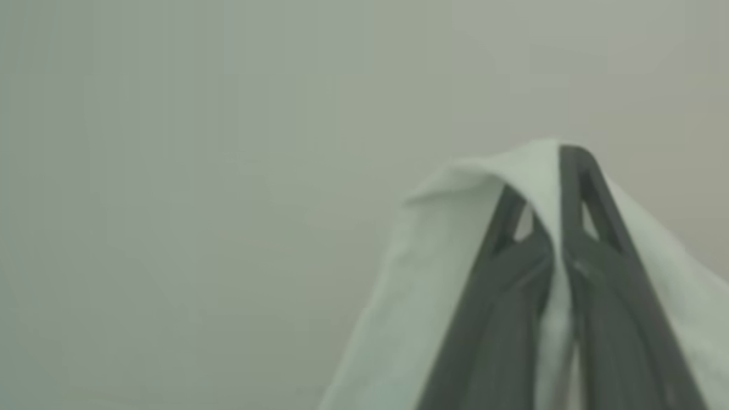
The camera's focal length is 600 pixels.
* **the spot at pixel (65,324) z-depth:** 339 mm.
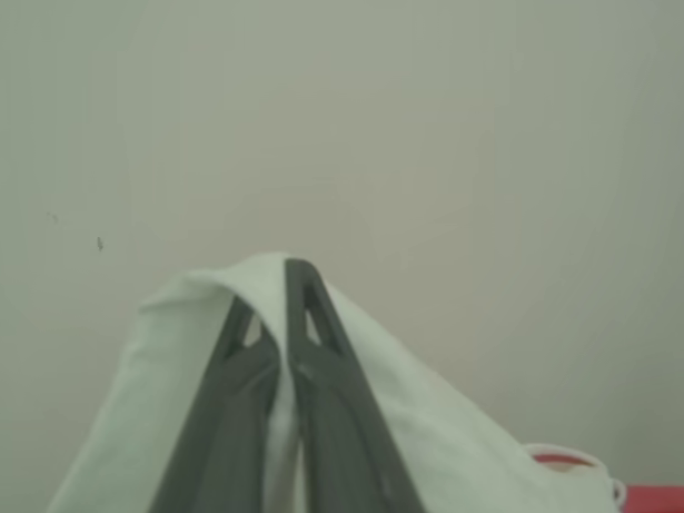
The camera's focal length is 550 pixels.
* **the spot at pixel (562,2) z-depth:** 488 mm.
